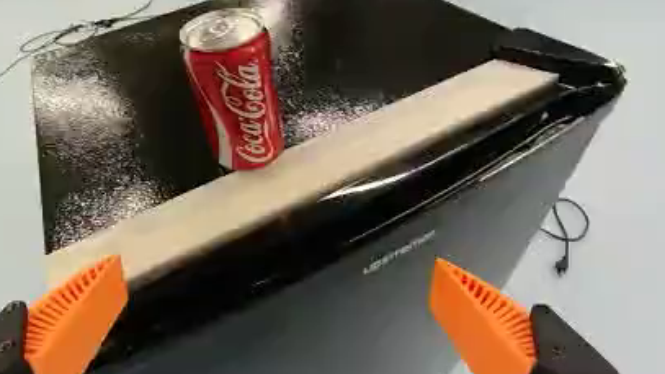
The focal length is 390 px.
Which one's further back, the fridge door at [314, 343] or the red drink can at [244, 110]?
the fridge door
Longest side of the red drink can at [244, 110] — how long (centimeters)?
11.3 centimeters
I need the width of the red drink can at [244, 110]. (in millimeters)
53 millimeters
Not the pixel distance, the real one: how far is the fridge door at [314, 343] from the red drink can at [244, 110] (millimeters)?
218 millimeters
